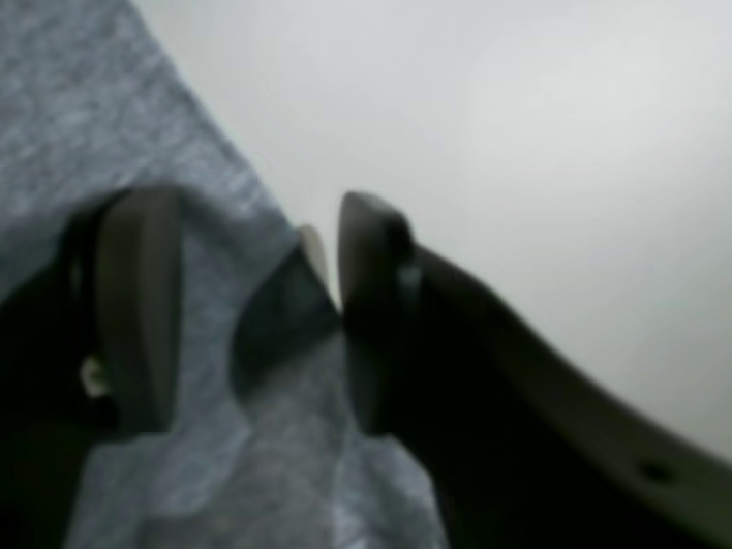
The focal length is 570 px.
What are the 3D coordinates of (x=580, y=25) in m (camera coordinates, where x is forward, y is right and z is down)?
(0.138, 0.047, -0.056)

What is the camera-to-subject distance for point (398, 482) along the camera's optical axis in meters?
0.12

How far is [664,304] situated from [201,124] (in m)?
0.12

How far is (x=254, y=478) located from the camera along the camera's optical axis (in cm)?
11.2

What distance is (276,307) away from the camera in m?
0.11

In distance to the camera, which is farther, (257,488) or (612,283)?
(612,283)

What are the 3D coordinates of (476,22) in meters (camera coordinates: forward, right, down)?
(0.129, 0.023, -0.054)

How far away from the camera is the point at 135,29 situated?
0.10 m

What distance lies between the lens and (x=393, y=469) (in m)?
0.12

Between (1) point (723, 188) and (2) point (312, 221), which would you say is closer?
(2) point (312, 221)

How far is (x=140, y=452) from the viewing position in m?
0.10

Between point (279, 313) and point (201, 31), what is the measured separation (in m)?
0.06

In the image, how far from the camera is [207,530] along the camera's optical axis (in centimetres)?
10.9

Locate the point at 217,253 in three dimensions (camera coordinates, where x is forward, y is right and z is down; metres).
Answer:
(0.109, -0.029, -0.004)

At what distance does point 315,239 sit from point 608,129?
76 mm

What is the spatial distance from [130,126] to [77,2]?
0.083 ft

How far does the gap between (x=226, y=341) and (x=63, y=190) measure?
0.138 feet

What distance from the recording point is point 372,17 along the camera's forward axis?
12.0cm

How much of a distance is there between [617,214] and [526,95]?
1.47 inches

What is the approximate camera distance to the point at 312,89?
0.12 meters

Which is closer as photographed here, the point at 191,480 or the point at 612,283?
the point at 191,480
